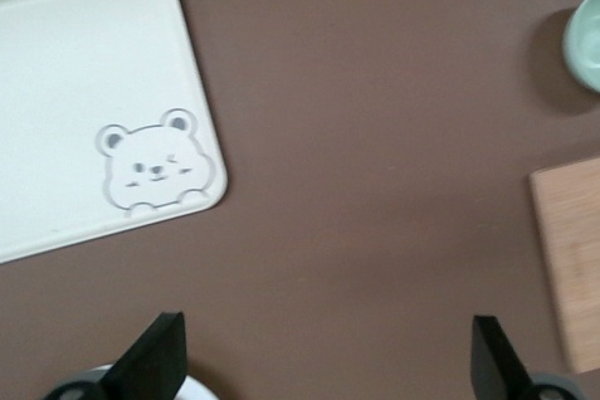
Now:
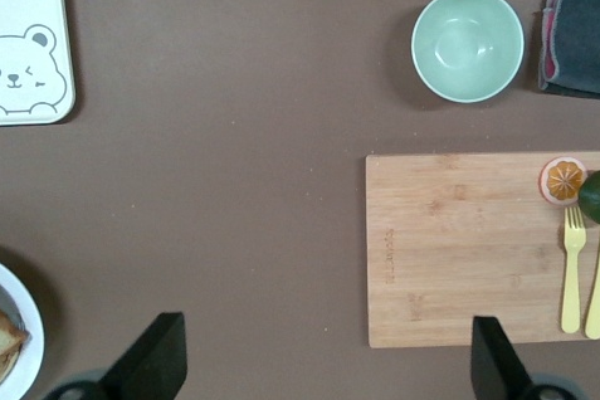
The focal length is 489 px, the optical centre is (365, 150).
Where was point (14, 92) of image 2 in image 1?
[159, 185]
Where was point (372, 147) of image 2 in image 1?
[536, 163]
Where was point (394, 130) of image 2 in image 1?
[553, 140]
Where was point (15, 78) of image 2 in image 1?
[159, 170]
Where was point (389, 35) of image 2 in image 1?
[529, 47]
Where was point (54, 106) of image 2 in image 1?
[205, 190]
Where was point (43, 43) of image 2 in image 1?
[183, 127]
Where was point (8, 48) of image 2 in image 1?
[147, 140]
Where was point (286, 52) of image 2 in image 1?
[432, 84]
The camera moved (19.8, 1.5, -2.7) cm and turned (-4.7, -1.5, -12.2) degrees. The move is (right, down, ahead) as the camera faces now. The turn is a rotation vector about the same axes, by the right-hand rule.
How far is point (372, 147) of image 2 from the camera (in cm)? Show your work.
Same point in image 1: (536, 163)
Lens distortion: small
With the camera's turn undone = (536, 163) rotated by (4.7, 1.5, 12.2) degrees = (548, 161)
Shift in x = 548 - 372 = 176 px
Pixels from centre = 548 - 365 = 183 px
Depth = (focal length × move right - pixels from centre × move ahead) / shift = (489 × 19.8 - 183 × (-2.7)) / 176 = (9682.2 - (-494.1)) / 176 = 10176.3 / 176 = 57.8 cm
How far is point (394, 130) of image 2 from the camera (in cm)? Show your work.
Same point in image 1: (553, 140)
Lens distortion: small
With the camera's turn undone = (553, 140) rotated by (4.7, 1.5, 12.2) degrees = (570, 142)
Shift in x = 570 - 394 = 176 px
Pixels from centre = 570 - 365 = 205 px
Depth = (focal length × move right - pixels from centre × move ahead) / shift = (489 × 19.8 - 205 × (-2.7)) / 176 = (9682.2 - (-553.5)) / 176 = 10235.7 / 176 = 58.2 cm
